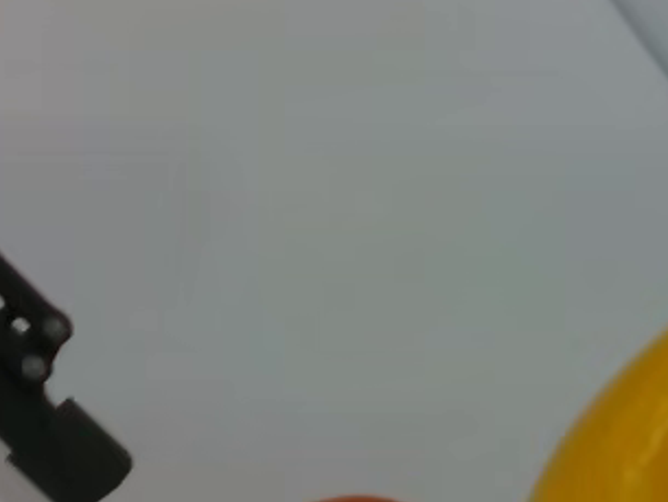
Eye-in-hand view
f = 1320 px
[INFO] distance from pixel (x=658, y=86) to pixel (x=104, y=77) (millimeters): 218
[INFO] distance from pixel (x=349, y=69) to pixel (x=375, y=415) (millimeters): 149
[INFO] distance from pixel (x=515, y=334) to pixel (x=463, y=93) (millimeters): 111
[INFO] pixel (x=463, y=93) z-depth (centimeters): 46.3
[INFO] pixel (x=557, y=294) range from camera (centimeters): 40.4
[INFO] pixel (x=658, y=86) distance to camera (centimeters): 50.7
